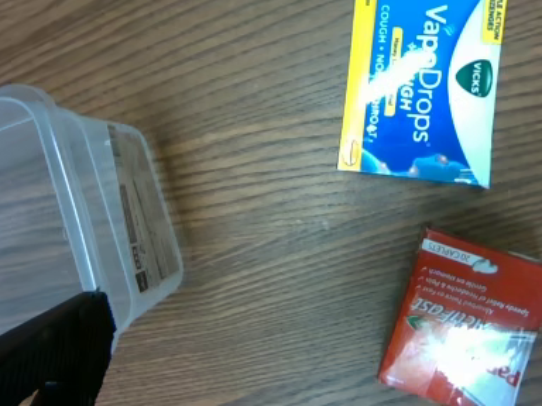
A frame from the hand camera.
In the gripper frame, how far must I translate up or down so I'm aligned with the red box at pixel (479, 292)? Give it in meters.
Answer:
0.092 m down
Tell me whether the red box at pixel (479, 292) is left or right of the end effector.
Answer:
right
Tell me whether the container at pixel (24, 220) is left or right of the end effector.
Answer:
left
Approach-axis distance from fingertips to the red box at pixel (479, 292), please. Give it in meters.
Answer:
0.112 m
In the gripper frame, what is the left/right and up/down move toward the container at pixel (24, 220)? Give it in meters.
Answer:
0.205 m left, 0.101 m down
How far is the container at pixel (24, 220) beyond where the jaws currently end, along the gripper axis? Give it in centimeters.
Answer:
18.9 cm
